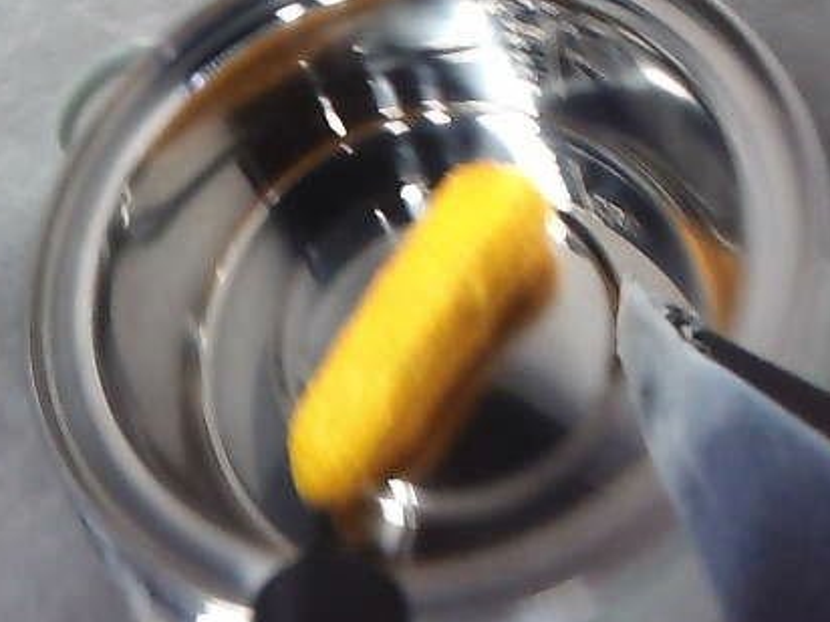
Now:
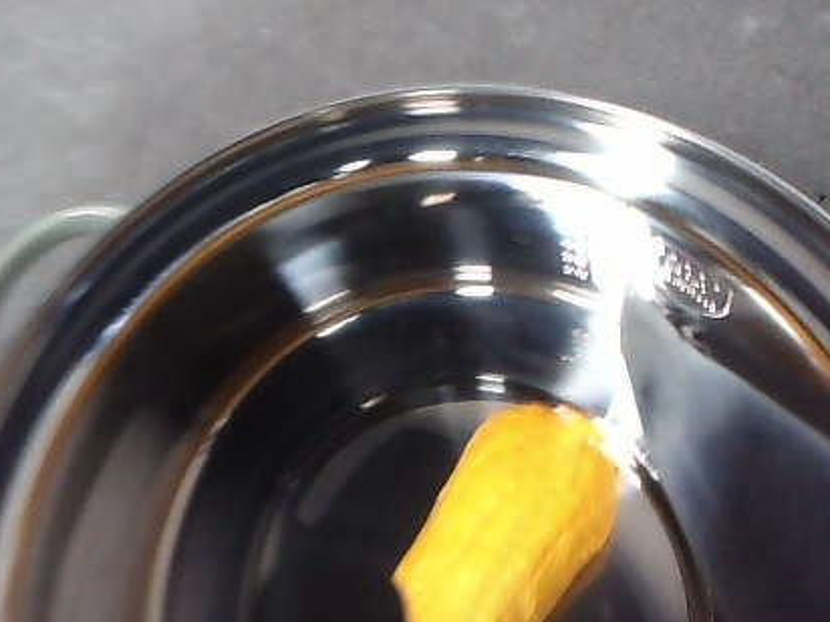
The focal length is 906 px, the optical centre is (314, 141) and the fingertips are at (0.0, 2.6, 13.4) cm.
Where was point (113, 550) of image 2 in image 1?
[187, 279]
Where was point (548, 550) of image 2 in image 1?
[495, 252]
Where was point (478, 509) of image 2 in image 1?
[443, 226]
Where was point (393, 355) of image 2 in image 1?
[388, 164]
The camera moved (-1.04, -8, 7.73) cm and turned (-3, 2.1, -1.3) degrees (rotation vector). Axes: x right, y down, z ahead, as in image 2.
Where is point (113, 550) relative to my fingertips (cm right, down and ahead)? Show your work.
Match in image 1: (187, 279)
Lens distortion: small
Without the rotation = (187, 279) rotated by (3, -2.1, 1.3) degrees = (151, 228)
Parallax in y = 228 - 550 = -322 px
Pixels from centre = 228 - 141 = 87 px
Depth = (focal length * move down - pixels from centre * move ahead) / parallax = (906 * (-8) - 87 * 7.73) / (-322) = (-7248 - 672.51) / (-322) = -7920.51 / (-322) = 24.6 cm
Right of the camera = (x - centre x) * depth / focal length = (113 - 314) * 24.6 / 906 = -5.5 cm
Down from the camera = (y - centre y) * depth / focal length = (550 - 141) * 24.6 / 906 = 11.1 cm
From the fingertips = (right, down, depth) - fingertips = (-5.5, 11.1, 24.6) - (0.0, 2.6, 13.4) = (-5.5, 8.5, 11.2) cm
Is that point where the fingertips would close? no
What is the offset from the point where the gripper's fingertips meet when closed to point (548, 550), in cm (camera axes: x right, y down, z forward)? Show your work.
Match in image 1: (495, 252)
Lens distortion: small
Without the rotation = (495, 252) rotated by (3, -2.1, 1.3) degrees = (458, 207)
Parallax in y = 207 - 550 = -343 px
Pixels from centre = 207 - 141 = 66 px
Depth = (focal length * move down - pixels from centre * move ahead) / parallax = (906 * (-8) - 66 * 7.73) / (-343) = (-7248 - 510.18) / (-343) = -7758.18 / (-343) = 22.6 cm
Right of the camera = (x - centre x) * depth / focal length = (548 - 314) * 22.6 / 906 = 5.8 cm
Down from the camera = (y - centre y) * depth / focal length = (550 - 141) * 22.6 / 906 = 10.2 cm
From the fingertips = (right, down, depth) - fingertips = (5.8, 10.2, 22.6) - (0.0, 2.6, 13.4) = (5.8, 7.6, 9.2) cm
Is that point where the fingertips would close? no
